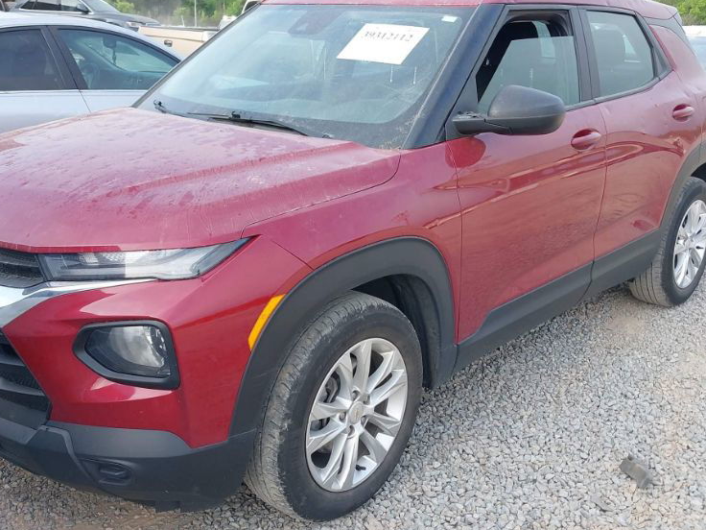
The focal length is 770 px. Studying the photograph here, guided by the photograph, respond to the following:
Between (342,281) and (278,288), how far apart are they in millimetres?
275

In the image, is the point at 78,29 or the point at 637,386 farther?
the point at 78,29

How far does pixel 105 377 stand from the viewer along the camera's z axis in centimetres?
212

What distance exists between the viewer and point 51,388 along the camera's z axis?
214 centimetres

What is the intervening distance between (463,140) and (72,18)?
390 centimetres

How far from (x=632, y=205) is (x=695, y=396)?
3.20ft

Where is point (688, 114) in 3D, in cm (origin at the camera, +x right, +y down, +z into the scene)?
(186, -84, 436)

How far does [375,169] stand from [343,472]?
1.05 m

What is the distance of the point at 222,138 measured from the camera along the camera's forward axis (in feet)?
9.23

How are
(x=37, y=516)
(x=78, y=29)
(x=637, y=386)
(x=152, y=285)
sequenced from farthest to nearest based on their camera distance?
(x=78, y=29)
(x=637, y=386)
(x=37, y=516)
(x=152, y=285)

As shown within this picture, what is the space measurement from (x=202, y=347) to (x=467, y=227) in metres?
1.23

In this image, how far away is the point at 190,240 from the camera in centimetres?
213

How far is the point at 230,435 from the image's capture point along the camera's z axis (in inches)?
89.7

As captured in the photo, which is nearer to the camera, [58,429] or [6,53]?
[58,429]

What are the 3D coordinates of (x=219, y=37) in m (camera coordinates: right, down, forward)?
(-0.68, -1.16, 3.86)

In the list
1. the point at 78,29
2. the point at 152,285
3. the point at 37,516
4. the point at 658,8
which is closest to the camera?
the point at 152,285

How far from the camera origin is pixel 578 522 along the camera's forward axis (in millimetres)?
2823

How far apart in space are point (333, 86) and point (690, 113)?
234 centimetres

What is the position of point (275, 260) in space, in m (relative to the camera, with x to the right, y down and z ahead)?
(-0.23, -0.01, 2.26)

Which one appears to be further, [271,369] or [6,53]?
[6,53]

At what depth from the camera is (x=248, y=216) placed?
2.25 metres

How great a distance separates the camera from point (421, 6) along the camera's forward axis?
10.8 ft

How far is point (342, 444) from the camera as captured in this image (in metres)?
2.68
